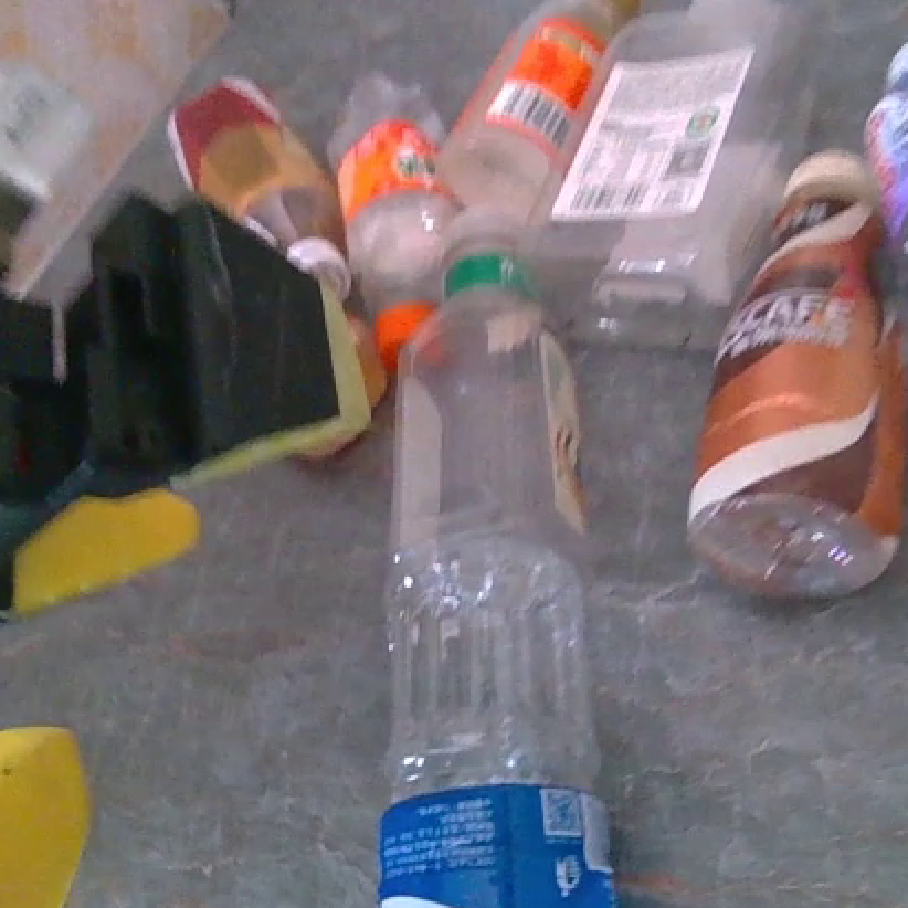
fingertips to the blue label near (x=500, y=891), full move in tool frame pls Left 0.3cm, down 11.3cm, forward 6.9cm.
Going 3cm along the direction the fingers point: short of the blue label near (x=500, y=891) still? Yes.
